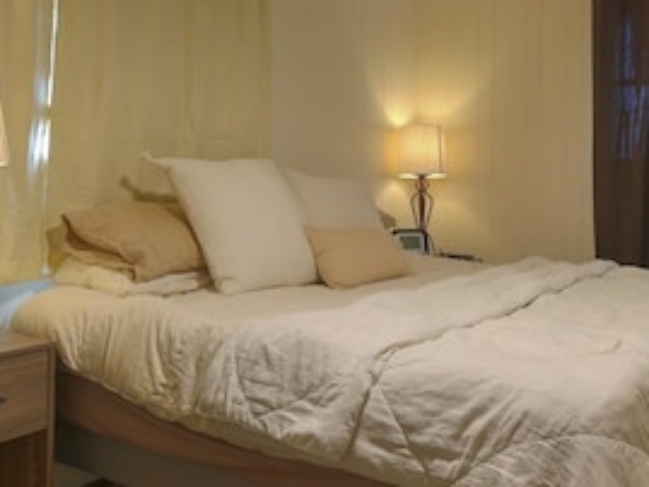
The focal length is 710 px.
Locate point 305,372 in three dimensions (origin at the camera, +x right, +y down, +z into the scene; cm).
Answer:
(-4, 29, 170)

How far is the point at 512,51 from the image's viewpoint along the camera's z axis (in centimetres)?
407

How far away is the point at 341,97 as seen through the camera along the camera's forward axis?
386 centimetres

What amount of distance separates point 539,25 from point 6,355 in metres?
3.23

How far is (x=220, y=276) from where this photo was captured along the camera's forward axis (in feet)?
7.97

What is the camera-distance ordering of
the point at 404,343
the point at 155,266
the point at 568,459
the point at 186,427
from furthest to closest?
1. the point at 155,266
2. the point at 186,427
3. the point at 404,343
4. the point at 568,459

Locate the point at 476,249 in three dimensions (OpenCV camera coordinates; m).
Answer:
(0.95, 0.03, 4.34)

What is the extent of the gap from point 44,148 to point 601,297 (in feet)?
6.29

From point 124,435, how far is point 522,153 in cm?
280

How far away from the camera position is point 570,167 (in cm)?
391

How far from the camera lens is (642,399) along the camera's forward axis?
4.51 ft

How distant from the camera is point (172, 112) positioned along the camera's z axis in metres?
2.91

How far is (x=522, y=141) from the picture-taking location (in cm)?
409

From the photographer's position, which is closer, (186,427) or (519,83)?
(186,427)

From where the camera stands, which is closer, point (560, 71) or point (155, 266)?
point (155, 266)

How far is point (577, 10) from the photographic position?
149 inches

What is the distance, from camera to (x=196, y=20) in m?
2.95

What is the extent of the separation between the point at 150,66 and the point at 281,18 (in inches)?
35.4

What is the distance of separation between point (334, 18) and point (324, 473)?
8.89 feet

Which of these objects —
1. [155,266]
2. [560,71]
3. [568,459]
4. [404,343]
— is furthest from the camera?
[560,71]

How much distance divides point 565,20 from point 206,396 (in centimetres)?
307

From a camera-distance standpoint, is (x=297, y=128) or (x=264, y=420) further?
(x=297, y=128)

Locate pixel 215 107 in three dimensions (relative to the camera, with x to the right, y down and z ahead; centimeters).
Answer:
(-45, -59, 308)
